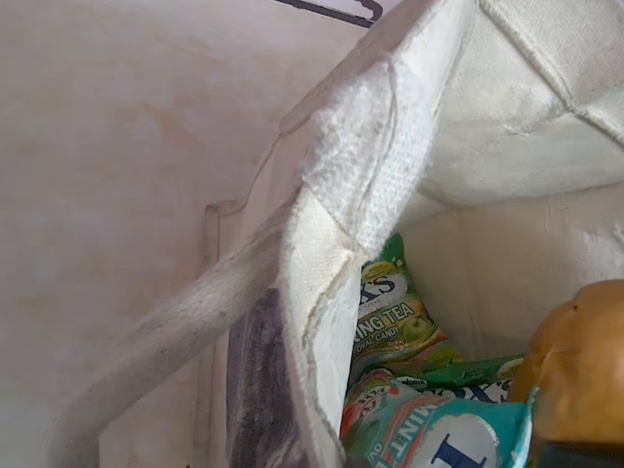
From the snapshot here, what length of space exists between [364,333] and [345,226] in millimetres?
216

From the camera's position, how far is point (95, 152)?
35.7 centimetres

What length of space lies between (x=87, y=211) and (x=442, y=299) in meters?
0.288

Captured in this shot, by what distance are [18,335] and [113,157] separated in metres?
0.148

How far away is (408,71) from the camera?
96 mm

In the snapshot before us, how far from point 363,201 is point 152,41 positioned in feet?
1.333

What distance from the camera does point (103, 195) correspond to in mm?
345

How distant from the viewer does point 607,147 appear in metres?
0.177

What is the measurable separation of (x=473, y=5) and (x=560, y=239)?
168mm

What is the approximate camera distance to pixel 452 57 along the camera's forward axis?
4.31 inches

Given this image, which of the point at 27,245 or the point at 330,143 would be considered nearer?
the point at 330,143

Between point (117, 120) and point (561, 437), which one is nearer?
point (561, 437)

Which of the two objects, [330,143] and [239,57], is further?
[239,57]

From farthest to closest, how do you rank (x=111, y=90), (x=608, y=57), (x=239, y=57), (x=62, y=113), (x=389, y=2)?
(x=389, y=2)
(x=239, y=57)
(x=111, y=90)
(x=62, y=113)
(x=608, y=57)

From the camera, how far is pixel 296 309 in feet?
0.270

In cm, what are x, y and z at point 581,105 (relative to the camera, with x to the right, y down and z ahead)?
(10.6, -4.7, 15.8)

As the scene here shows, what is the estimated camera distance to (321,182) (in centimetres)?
8.9

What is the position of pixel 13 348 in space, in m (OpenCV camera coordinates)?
(-0.198, 0.072, 0.283)

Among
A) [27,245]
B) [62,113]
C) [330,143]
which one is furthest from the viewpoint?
[62,113]

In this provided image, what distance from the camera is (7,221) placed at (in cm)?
31.2

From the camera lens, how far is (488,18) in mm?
136

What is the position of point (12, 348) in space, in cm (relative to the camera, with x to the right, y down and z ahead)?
(-19.8, 7.2, 28.3)

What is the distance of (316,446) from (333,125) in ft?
0.200
